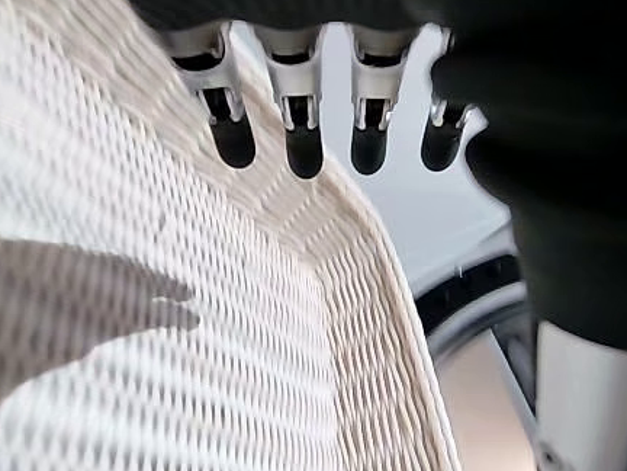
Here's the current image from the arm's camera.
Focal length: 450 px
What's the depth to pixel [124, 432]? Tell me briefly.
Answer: The camera is separated from pixel [124, 432] by 148mm.
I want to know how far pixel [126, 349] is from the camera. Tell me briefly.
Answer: The estimated depth of pixel [126, 349] from the camera is 166mm.
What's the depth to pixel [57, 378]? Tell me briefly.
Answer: Relative to the camera, pixel [57, 378] sits at a depth of 139mm.
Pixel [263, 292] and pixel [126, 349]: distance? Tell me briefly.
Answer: Pixel [263, 292] and pixel [126, 349] sit about 108mm from each other.
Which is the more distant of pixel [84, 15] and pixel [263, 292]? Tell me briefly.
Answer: Of pixel [84, 15] and pixel [263, 292], the one with the larger depth is pixel [263, 292].
